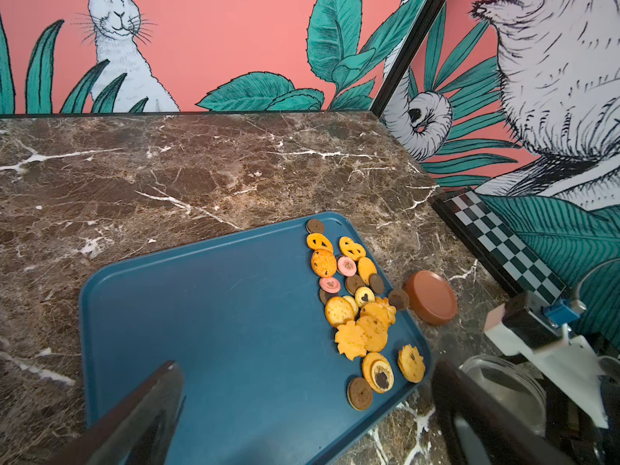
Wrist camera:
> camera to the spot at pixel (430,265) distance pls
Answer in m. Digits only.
0.495
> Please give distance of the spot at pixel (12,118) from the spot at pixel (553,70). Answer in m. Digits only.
0.929
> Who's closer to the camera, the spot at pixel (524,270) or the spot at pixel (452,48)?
spot at pixel (524,270)
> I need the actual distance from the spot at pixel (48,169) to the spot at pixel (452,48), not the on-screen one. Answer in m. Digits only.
0.842
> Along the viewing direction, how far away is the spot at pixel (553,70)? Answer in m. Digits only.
0.507
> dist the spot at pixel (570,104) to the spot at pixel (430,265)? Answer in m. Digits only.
0.394
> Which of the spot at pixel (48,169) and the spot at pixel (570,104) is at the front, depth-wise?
spot at pixel (48,169)
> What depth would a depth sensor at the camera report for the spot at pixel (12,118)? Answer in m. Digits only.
0.369
